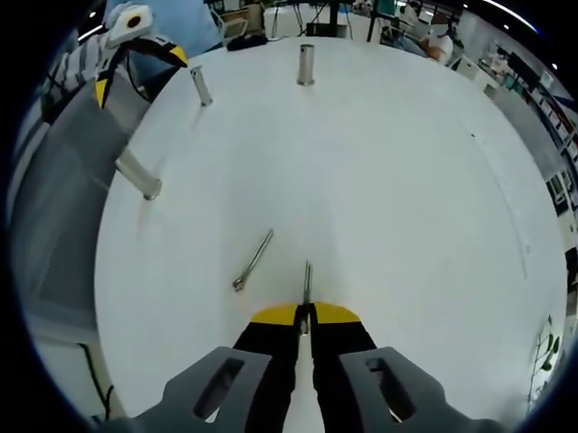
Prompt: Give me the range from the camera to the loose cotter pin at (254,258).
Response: ~13.2 centimetres.

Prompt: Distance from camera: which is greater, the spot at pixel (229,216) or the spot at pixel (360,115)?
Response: The spot at pixel (360,115).

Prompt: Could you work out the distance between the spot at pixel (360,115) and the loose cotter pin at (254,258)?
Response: ~20.1 centimetres.

